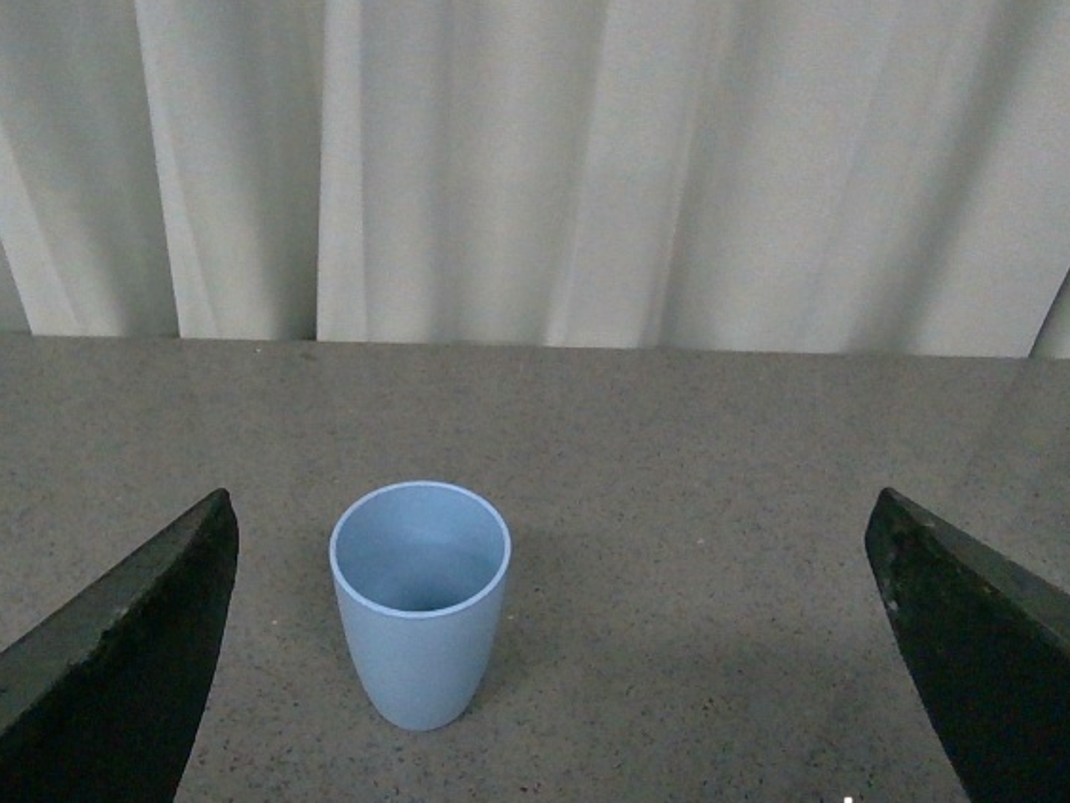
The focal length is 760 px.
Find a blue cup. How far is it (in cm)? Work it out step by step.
Pixel: (422, 547)
Edges: (420, 483), (420, 729)
Apparent size = 729 - 483 = 246 px
Real size ≈ 11.4 cm
Distance from the camera = focal length · real size / apparent size = 760 · 11.4 / 246 = 35.2 cm
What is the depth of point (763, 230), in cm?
61.5
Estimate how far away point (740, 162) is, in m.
0.589
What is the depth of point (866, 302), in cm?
66.2
